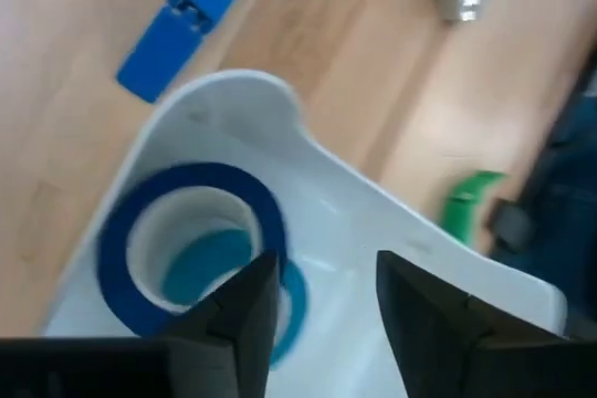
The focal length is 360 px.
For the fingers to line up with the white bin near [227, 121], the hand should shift 1.6 in to the left.
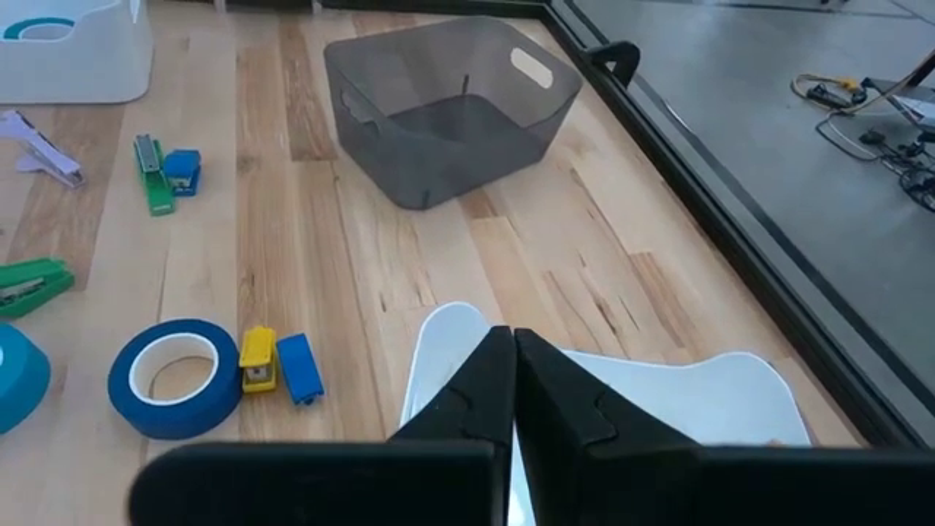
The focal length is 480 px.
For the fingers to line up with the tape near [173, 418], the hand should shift 6.3 in to the left.
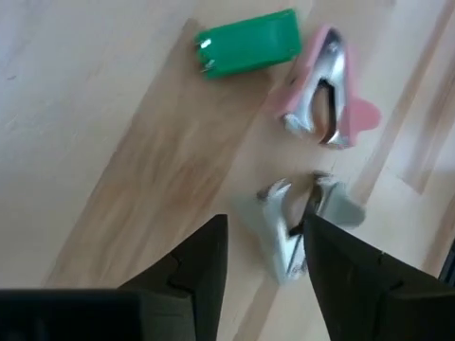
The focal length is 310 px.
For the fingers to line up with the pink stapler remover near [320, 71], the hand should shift 1.0 in to the right.
